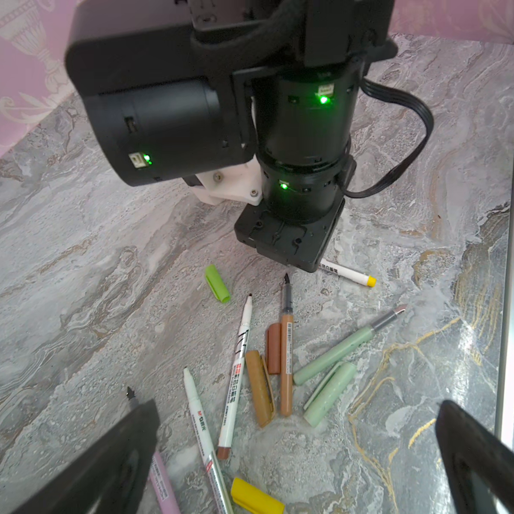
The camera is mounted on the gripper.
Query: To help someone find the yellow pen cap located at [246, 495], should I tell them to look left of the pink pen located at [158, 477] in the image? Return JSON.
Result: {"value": "no"}
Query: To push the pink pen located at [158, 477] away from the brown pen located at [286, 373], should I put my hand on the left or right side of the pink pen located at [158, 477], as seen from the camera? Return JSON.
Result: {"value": "right"}
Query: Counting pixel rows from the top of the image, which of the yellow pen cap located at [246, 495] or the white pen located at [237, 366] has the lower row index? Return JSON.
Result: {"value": "the white pen"}
